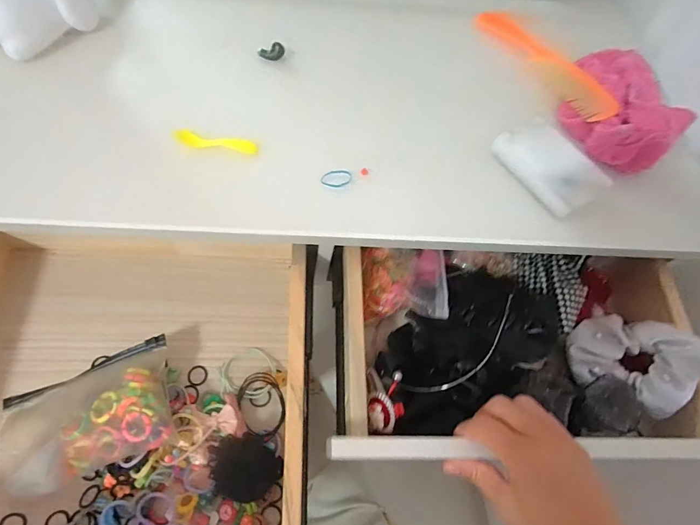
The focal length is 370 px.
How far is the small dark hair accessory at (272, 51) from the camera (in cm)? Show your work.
Opposite edges: (257, 51), (285, 51)
True size ~ 3.0 cm
Size in pixels = 285 - 257 = 28 px
Depth = focal length * true size / size in pixels = 370 * 3.0 / 28 = 39.6 cm
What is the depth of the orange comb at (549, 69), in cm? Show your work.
Opposite edges: (484, 12), (611, 116)
True size ~ 18.9 cm
Size in pixels = sqrt((611 - 484)**2 + (116 - 12)**2) = 164 px
Depth = focal length * true size / size in pixels = 370 * 18.9 / 164 = 42.6 cm
